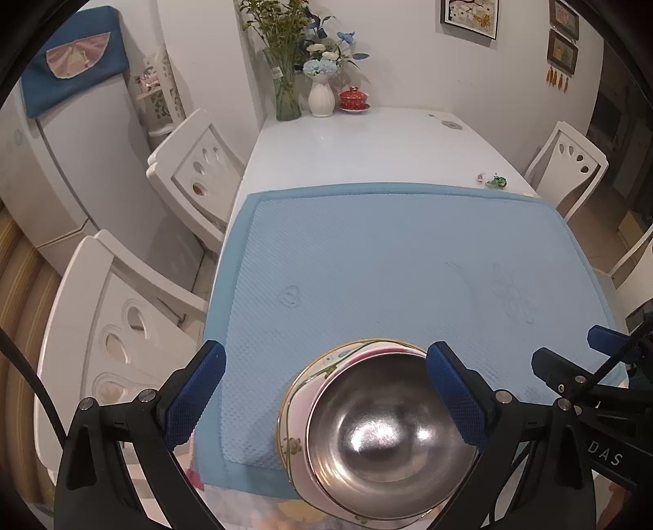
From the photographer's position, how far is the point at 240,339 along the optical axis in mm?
287

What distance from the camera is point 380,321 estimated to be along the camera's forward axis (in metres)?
0.294

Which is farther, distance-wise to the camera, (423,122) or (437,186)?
(423,122)

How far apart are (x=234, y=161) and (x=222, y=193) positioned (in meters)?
0.164

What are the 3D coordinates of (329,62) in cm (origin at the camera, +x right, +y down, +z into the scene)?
(1.6, -63.8, 56.1)

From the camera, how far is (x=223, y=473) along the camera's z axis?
7.54 inches

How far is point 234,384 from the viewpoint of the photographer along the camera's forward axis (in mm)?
255

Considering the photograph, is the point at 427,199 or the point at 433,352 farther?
the point at 427,199

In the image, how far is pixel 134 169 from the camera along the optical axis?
0.694m

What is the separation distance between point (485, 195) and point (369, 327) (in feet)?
1.275

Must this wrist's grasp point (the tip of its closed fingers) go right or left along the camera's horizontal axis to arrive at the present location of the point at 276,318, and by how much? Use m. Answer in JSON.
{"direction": "left", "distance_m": 0.058}

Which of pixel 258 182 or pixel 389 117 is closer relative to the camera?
pixel 258 182

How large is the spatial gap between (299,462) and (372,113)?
94.4cm

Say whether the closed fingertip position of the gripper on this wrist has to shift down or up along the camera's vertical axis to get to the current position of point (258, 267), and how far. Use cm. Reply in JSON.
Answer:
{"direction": "up", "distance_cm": 4.3}

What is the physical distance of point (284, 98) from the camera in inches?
26.59

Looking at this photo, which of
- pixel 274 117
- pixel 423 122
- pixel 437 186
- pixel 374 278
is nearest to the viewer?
pixel 374 278

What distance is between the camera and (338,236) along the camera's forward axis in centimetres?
37.6

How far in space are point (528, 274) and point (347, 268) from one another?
1.014 feet

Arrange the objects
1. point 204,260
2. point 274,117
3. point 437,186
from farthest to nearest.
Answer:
point 204,260
point 274,117
point 437,186

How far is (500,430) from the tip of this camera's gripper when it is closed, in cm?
9.8

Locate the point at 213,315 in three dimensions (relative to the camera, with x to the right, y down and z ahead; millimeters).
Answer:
(-147, 57, 309)

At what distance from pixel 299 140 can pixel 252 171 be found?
0.585 ft

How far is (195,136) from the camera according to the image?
18.26 inches

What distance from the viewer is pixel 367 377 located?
154 mm

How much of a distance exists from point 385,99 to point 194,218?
31.71 inches

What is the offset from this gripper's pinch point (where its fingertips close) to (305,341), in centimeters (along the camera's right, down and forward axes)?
(-2.1, 4.5, 15.4)

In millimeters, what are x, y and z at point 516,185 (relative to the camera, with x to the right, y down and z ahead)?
(495, -226, 478)
